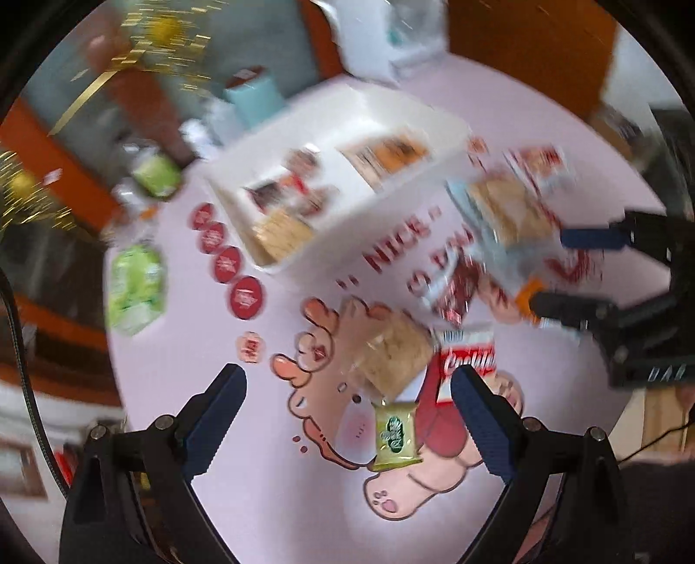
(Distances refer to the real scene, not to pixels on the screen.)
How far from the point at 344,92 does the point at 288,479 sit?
0.571m

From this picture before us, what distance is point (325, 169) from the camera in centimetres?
38.8

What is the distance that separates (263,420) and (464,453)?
0.738ft

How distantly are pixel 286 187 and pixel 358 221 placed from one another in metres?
0.160

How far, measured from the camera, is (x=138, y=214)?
41.2 centimetres

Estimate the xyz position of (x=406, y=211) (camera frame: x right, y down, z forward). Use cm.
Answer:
(7.8, -10.5, 32.3)

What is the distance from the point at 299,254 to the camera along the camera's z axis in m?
0.243

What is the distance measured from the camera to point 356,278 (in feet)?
1.033

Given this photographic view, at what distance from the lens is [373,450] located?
0.800ft

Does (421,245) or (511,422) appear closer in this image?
(511,422)

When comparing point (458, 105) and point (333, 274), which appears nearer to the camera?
point (333, 274)

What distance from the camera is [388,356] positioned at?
9.84 inches

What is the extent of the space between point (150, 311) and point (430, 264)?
410mm

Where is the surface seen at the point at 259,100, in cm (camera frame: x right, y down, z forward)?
(-16.6, -37.4, 39.7)

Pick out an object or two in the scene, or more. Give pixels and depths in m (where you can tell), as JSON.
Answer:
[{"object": "small green packet", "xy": [398, 436], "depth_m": 0.231}, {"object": "green bag", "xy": [135, 286], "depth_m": 0.338}, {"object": "large clear cracker bag", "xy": [508, 213]}, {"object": "white bin", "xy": [348, 117], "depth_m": 0.410}]

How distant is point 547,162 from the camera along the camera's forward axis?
0.930 feet

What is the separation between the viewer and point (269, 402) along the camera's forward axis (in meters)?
0.280

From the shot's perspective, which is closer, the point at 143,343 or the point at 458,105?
the point at 143,343
